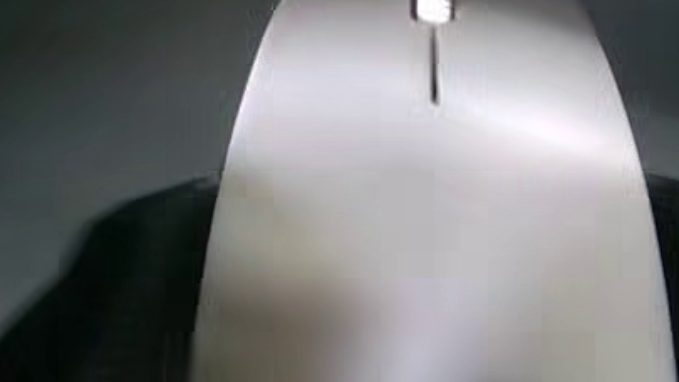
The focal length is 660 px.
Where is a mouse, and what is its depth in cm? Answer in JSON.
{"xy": [435, 357], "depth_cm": 6.5}
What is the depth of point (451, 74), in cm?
8.6
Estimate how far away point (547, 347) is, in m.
0.066
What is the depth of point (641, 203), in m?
0.077
